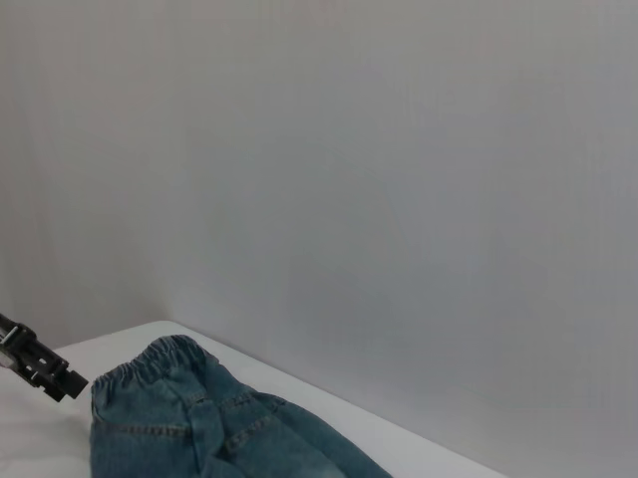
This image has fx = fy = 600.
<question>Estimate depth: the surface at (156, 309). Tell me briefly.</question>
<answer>About 0.869 m.</answer>
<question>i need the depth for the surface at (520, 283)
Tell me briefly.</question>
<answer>The depth is 0.460 m.</answer>
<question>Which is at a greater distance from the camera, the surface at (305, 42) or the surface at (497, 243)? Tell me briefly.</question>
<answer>The more distant is the surface at (305, 42).</answer>
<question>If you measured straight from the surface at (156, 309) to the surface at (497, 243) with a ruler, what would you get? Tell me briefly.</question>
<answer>Looks like 0.560 m.</answer>
